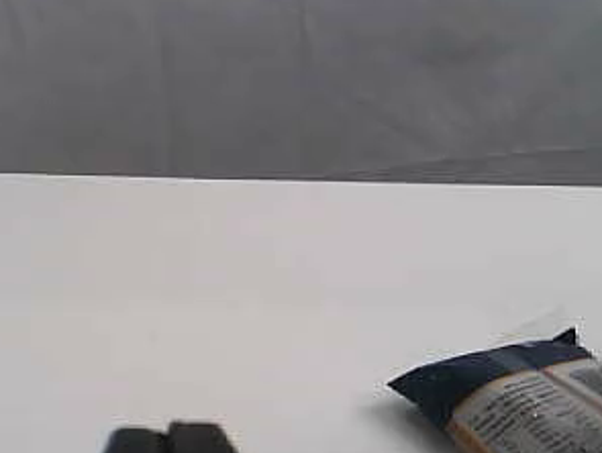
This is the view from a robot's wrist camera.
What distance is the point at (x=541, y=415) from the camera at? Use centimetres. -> About 40 centimetres from the camera.
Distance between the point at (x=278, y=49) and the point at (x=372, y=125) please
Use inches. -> ~5 inches
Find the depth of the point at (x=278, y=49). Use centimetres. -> It's 96 centimetres away.
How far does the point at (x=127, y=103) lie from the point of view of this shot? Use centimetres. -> 96 centimetres, roughly.
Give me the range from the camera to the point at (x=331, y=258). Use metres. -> Maybe 0.58 metres.
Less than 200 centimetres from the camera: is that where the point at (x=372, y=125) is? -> Yep
